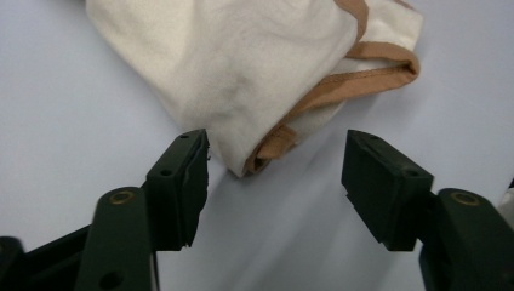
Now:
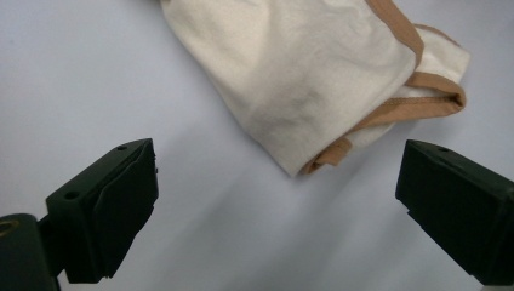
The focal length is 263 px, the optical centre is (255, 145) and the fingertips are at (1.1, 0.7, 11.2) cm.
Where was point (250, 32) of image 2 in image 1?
[173, 20]
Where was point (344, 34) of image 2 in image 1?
[278, 9]
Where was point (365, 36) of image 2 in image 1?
[302, 9]
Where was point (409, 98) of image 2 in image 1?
[357, 73]
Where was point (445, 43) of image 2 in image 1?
[395, 6]
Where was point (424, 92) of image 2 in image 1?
[375, 64]
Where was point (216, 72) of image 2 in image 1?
[141, 69]
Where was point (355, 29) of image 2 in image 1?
[290, 3]
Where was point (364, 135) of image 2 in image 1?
[310, 119]
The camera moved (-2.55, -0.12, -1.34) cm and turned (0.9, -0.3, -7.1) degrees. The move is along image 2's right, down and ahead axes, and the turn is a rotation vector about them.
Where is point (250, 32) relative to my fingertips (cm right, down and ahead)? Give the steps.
Match in image 1: (173, 20)
Lens distortion: small
Corrected for the turn = (173, 20) rotated by (-0.9, 0.3, 7.1) degrees = (191, 16)
Shift in x = 191 − 250 = -59 px
Pixels from centre = 191 − 255 = -64 px
Depth = (focal length × move right − pixels from centre × move ahead) / shift = (263 × (-2.55) − (-64) × (-1.34)) / (-59) = (-670.65 − 85.76) / (-59) = -756.41 / (-59) = 12.8 cm
Right of the camera = (x − centre x) × depth / focal length = (250 − 255) × 12.8 / 263 = -0.2 cm
Down from the camera = (y − centre y) × depth / focal length = (32 − 145) × 12.8 / 263 = -5.5 cm
Offset = (right, down, depth) − fingertips = (-0.2, -5.5, 12.8) − (1.1, 0.7, 11.2) = (-1.3, -6.2, 1.6) cm
Between the fingers? no
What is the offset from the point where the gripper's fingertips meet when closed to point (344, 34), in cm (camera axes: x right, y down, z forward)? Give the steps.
Match in image 1: (278, 9)
Lens distortion: small
Corrected for the turn = (278, 9) rotated by (-0.9, 0.3, 7.1) degrees = (295, 18)
Shift in x = 295 − 344 = -49 px
Pixels from centre = 295 − 255 = 40 px
Depth = (focal length × move right − pixels from centre × move ahead) / shift = (263 × (-2.55) − 40 × (-1.34)) / (-49) = (-670.65 − (-53.6)) / (-49) = -617.05 / (-49) = 12.6 cm
Right of the camera = (x − centre x) × depth / focal length = (344 − 255) × 12.6 / 263 = 4.3 cm
Down from the camera = (y − centre y) × depth / focal length = (34 − 145) × 12.6 / 263 = -5.3 cm
Offset = (right, down, depth) − fingertips = (4.3, -5.3, 12.6) − (1.1, 0.7, 11.2) = (3.2, -6.0, 1.4) cm
Between the fingers? no
